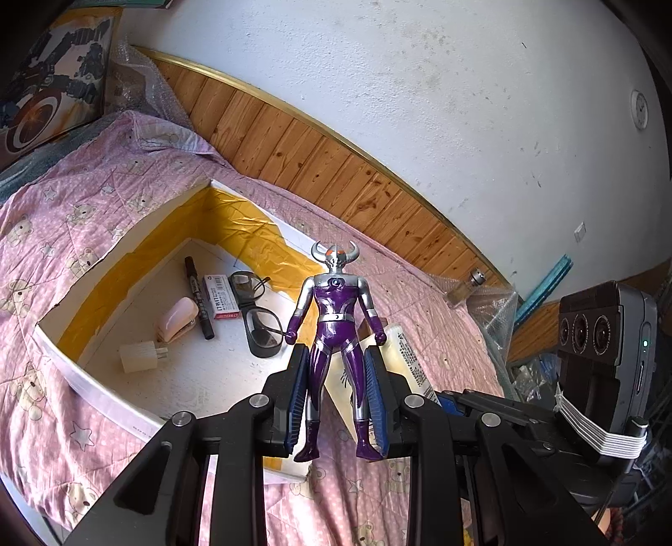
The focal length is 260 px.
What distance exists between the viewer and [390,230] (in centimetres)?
81.0

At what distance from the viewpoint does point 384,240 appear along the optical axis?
2.739 feet

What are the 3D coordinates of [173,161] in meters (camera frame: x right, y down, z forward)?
(-0.383, -0.291, 0.470)

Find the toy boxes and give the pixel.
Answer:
(51, 72)

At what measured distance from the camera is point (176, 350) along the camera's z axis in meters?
0.26

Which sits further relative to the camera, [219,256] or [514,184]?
[514,184]

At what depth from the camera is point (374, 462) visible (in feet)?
1.01

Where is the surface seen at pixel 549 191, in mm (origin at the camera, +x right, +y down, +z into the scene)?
(842, -370, 708)

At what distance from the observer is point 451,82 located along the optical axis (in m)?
0.50

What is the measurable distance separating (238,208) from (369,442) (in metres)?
0.34

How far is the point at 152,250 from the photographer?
25.8 centimetres

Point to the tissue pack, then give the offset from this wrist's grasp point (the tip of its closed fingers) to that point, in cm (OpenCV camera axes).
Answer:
(399, 357), offset (3.3, 0.3, -0.2)

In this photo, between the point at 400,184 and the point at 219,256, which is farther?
the point at 400,184

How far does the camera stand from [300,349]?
0.12 meters

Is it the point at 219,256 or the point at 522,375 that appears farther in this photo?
the point at 522,375

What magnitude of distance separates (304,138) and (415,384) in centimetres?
66.3

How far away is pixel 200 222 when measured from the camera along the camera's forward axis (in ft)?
1.17

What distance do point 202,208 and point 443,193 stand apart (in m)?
0.69

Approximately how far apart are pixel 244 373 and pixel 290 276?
0.17 metres
